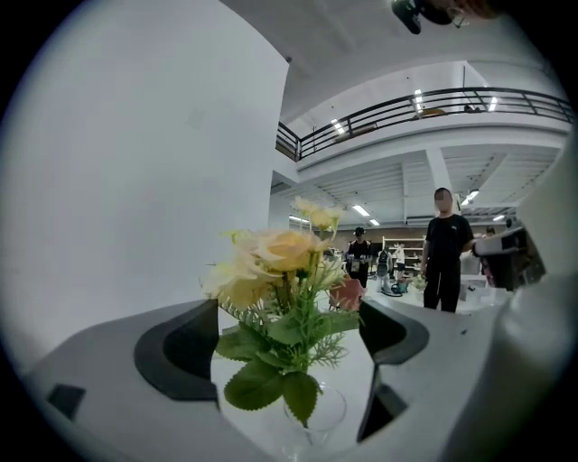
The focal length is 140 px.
Input: When you look at this picture and think about how far things are from the camera, which would you say is nearer, the spot at 396,217 or the spot at 326,155? Return JSON.
Output: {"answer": "spot at 326,155"}
Input: The spot at 326,155 and the spot at 218,257: distance (m)? Return JSON.
Output: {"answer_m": 2.60}
Input: Say which is more distant from the camera: the spot at 306,106 or the spot at 218,257. Return JSON.
Output: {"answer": "spot at 306,106"}
Input: Give the 3D distance separating the spot at 323,133 and the spot at 321,113. (in m) Return JSON.
Output: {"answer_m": 2.77}
